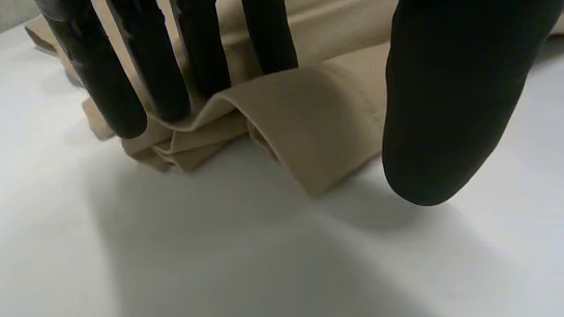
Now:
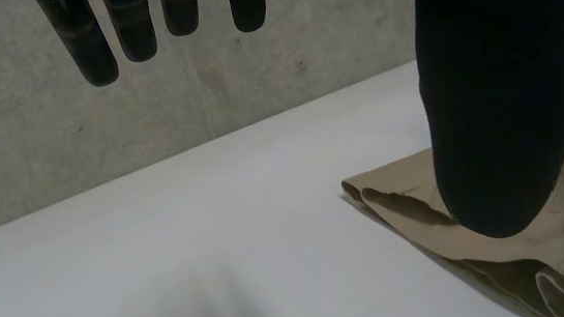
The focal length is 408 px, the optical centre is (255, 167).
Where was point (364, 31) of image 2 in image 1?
out of view
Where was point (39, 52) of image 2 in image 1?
out of view
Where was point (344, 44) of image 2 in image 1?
out of view
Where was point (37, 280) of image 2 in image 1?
out of view
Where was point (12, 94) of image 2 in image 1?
out of view
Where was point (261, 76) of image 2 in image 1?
out of view
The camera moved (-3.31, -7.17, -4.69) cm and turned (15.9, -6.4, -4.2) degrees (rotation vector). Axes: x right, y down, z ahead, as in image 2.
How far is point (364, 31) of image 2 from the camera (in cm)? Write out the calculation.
Same point in image 1: out of view, so can't triangulate
Depth ≈ 83.6 cm
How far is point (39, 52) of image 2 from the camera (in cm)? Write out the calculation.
Same point in image 1: out of view, so can't triangulate
Depth ≈ 62.1 cm
